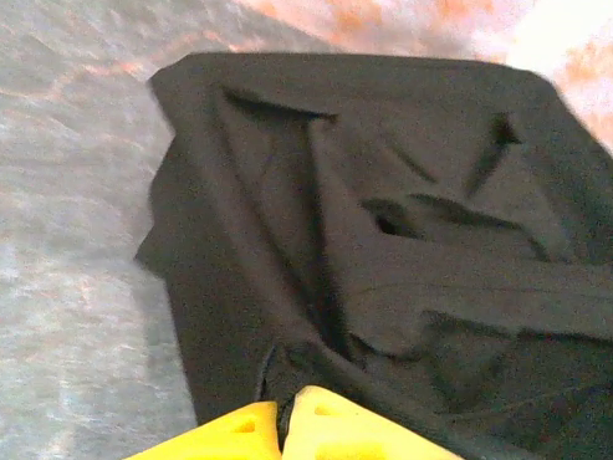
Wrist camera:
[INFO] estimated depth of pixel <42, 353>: 12 inches.
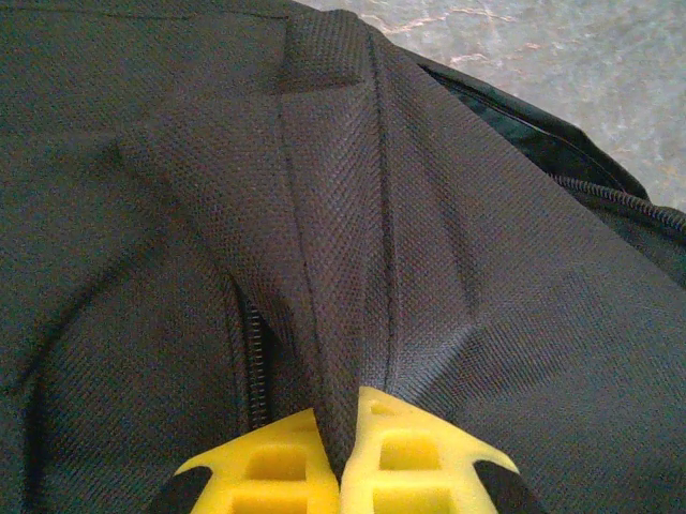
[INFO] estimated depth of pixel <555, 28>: 16 inches.
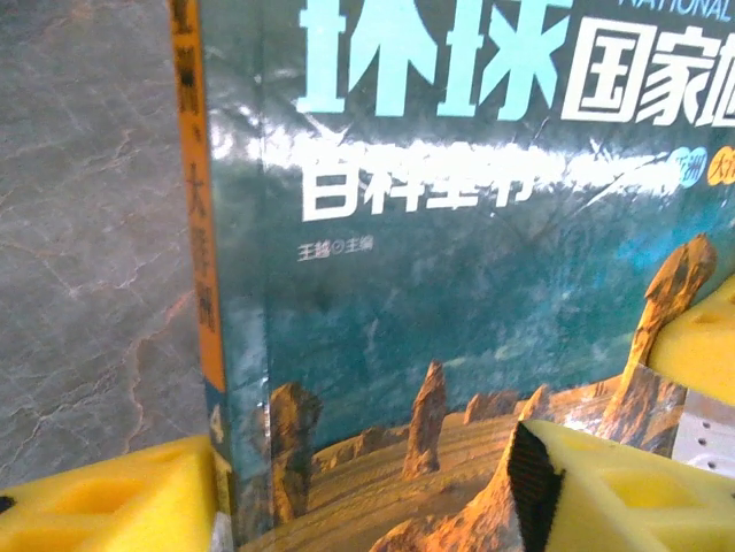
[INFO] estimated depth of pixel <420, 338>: 3 inches.
